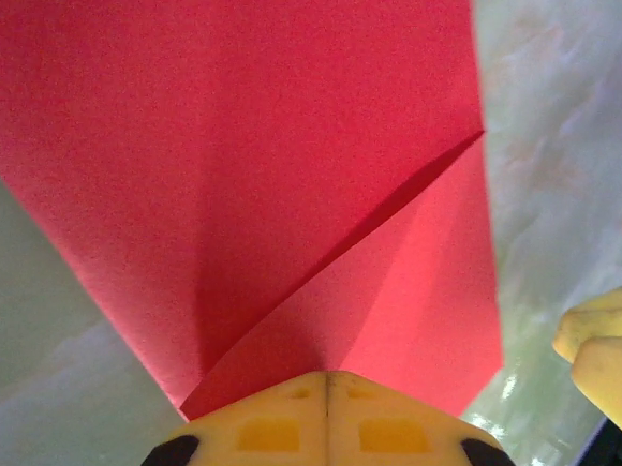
the spot at pixel (501, 391) vs the spot at pixel (470, 76) farther ... the spot at pixel (501, 391)
the spot at pixel (25, 155)–the spot at pixel (501, 391) distance ... 0.180 m
straight-line distance the spot at pixel (559, 283) to the spot at pixel (470, 76) ... 0.118 m
viewer distance to the spot at pixel (529, 436) ... 0.209 m
sensor-to-spot at pixel (276, 267) distance ... 0.083 m
the spot at pixel (25, 155) camera range ... 0.054 m
